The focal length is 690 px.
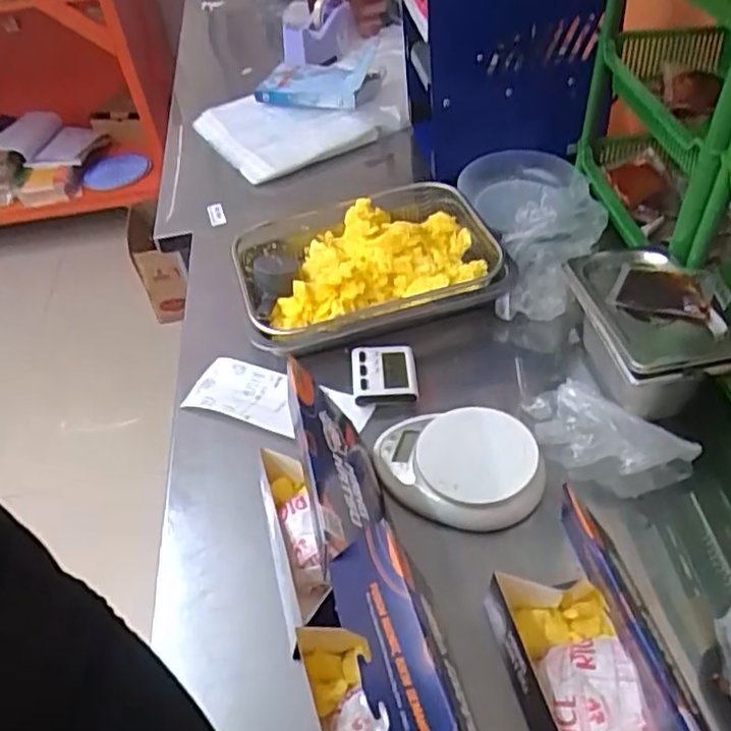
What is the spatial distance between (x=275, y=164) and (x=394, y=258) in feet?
1.279

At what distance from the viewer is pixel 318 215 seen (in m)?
0.880

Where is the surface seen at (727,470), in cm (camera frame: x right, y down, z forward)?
(36.0, 10.5, 69.1)

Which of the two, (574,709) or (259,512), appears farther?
(259,512)

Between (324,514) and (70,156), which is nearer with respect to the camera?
(324,514)

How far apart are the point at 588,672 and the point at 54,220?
241.6cm

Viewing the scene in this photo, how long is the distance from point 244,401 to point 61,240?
1.996 m

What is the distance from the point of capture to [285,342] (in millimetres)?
736

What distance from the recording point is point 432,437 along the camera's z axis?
655 mm

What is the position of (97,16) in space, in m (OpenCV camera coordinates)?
(-0.888, -1.154, 2.295)

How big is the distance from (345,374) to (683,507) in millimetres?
390

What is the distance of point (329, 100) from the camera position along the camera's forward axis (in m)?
1.142

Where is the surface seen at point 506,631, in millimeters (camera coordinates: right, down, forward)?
(106, 199, 519)

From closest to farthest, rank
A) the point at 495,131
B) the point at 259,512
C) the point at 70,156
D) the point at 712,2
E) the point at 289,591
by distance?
the point at 289,591 → the point at 259,512 → the point at 712,2 → the point at 495,131 → the point at 70,156

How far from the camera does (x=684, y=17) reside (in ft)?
3.283

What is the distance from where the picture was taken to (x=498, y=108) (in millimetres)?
895

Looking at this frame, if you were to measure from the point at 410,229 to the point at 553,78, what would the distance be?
27.8cm

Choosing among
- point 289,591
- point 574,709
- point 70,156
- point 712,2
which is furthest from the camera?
point 70,156

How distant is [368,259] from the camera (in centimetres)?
82.6

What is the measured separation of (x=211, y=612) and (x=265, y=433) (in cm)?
18.3

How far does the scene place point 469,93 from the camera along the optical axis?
0.877 meters

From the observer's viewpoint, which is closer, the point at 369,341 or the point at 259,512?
the point at 259,512

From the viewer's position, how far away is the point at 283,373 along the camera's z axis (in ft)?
2.522
